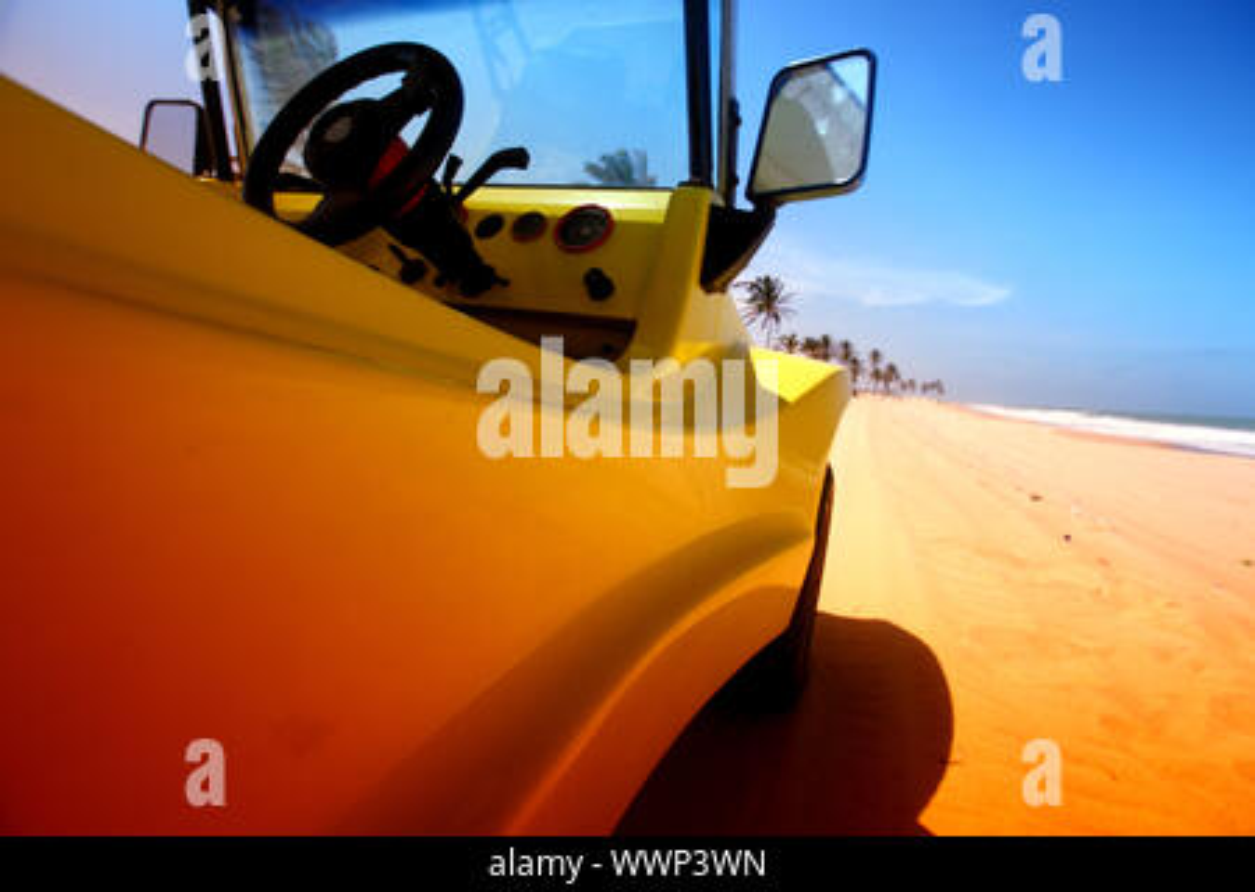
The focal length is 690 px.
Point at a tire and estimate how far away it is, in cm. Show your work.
Location: (796, 639)
Edges: (762, 709), (829, 469)
Apparent span = √((829 − 762)² + (709 − 469)²) = 249 px
Physical span ≈ 49.5 cm
Depth = focal length × physical span / apparent span = 690 × 49.5 / 249 = 137.2 cm
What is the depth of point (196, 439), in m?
0.407
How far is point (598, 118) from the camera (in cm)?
128.0
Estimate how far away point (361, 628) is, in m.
0.465
